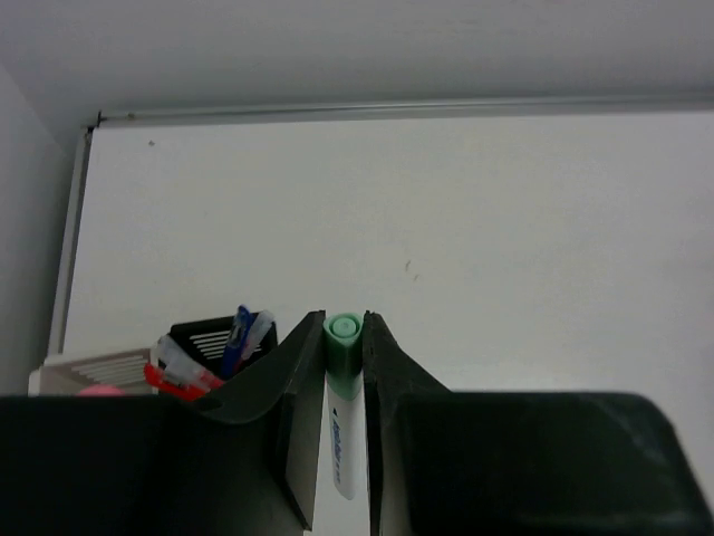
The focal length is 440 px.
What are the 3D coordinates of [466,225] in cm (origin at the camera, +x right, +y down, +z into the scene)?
(12.7, -5.2, 52.6)

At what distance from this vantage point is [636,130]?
24.63 inches

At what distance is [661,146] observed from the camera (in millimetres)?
615

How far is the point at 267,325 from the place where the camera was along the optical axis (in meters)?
0.352

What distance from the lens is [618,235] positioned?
540 millimetres

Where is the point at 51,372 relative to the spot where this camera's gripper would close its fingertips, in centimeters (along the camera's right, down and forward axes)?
(-21.8, 5.7, 16.4)

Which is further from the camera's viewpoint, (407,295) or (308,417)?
(407,295)

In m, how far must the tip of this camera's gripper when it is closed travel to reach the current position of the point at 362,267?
0.339

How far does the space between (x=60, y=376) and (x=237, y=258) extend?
0.202m

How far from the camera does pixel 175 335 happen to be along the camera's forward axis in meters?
0.330

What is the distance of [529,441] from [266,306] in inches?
17.35

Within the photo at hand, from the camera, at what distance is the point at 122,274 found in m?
0.458

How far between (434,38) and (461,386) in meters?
0.440

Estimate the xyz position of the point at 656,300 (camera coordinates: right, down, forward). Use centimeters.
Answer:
(34.4, 3.8, 50.4)

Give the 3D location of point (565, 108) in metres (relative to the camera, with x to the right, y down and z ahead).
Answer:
(0.300, -0.234, 0.638)

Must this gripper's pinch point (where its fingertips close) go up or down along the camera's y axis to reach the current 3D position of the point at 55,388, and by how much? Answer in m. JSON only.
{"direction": "down", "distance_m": 0.070}

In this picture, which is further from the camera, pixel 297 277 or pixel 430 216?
pixel 430 216

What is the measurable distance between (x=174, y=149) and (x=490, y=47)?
441 millimetres

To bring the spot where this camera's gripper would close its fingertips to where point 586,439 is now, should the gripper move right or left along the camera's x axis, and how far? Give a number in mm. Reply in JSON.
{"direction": "right", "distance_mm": 23}

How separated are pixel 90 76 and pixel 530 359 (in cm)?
60.7

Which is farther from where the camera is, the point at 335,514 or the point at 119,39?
the point at 119,39

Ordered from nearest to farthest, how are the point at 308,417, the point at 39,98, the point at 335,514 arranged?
the point at 308,417 < the point at 335,514 < the point at 39,98

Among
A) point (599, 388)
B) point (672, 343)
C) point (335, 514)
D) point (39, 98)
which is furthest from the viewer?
point (39, 98)

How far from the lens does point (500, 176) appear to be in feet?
1.847

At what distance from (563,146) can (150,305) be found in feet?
1.825

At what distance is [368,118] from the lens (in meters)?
0.596

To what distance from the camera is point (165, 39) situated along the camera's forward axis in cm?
50.3
